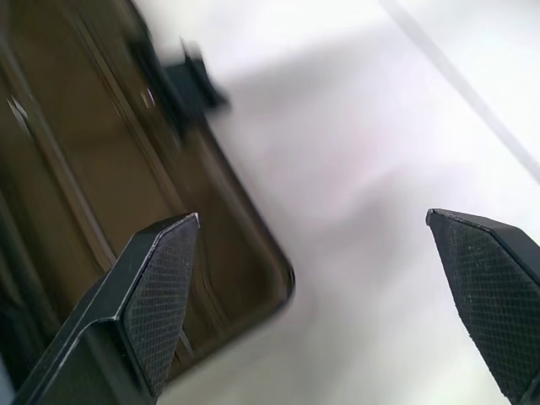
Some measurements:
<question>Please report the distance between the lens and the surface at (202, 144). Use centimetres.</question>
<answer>14.3 centimetres</answer>
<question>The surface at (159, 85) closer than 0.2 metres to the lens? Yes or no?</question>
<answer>yes</answer>
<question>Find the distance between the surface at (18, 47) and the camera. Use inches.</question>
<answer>5.5 inches</answer>
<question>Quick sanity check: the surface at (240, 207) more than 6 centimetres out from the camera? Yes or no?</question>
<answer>yes</answer>
